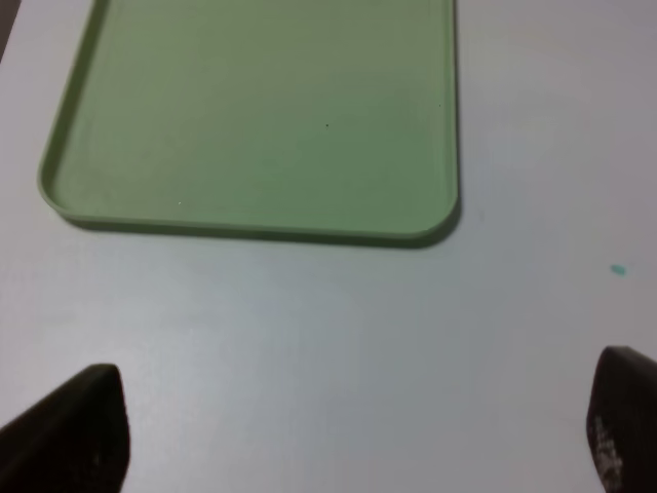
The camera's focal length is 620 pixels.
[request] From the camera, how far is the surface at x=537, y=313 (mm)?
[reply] 353 mm
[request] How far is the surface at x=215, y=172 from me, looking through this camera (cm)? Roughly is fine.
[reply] 40 cm
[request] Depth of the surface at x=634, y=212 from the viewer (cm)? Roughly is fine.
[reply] 38 cm
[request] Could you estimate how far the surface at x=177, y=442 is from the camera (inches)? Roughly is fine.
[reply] 4 in
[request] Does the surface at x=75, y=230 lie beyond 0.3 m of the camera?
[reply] Yes
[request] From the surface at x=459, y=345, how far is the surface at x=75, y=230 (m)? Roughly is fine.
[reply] 0.24 m
